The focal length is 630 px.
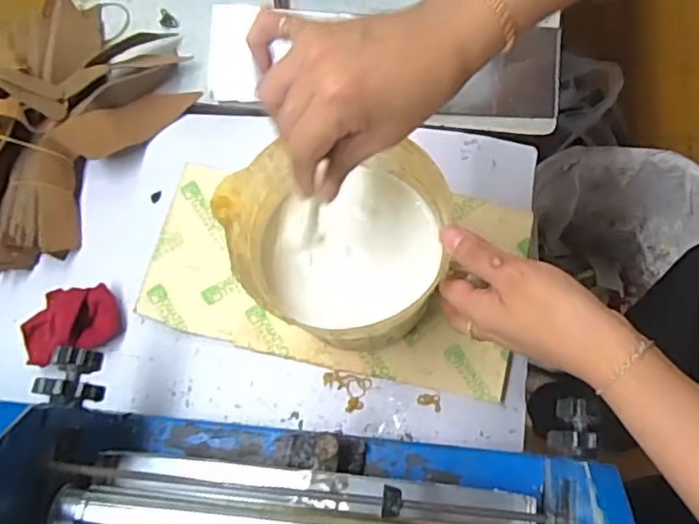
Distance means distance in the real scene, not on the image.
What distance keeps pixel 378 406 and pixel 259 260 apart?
0.167m

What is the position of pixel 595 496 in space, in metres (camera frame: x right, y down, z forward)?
(0.136, 0.129, 0.336)

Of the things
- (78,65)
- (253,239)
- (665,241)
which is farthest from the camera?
(665,241)

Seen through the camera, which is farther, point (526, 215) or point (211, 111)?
point (211, 111)

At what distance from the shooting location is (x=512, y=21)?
32.8 centimetres

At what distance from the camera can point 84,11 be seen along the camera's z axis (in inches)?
25.98

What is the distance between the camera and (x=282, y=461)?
0.490 m

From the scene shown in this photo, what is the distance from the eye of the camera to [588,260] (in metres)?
1.191

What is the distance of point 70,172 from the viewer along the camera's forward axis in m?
0.594

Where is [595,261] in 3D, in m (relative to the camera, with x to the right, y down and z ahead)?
(0.484, -0.002, 1.190)

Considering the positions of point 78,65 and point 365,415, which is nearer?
point 365,415

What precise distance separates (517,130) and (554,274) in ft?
0.944

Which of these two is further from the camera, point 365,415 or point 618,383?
point 365,415

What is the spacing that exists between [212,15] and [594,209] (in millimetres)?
850

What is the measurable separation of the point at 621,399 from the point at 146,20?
0.573 meters

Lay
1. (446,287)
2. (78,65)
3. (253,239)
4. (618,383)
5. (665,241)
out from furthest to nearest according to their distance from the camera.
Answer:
(665,241) → (78,65) → (253,239) → (446,287) → (618,383)

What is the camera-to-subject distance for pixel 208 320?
0.557 metres

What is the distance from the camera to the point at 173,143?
610 mm

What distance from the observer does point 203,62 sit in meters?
0.640

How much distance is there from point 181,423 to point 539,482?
0.916 feet

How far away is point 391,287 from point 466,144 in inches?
7.29

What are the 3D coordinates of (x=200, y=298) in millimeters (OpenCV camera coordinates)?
(-124, 30, 563)

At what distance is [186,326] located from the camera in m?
0.558
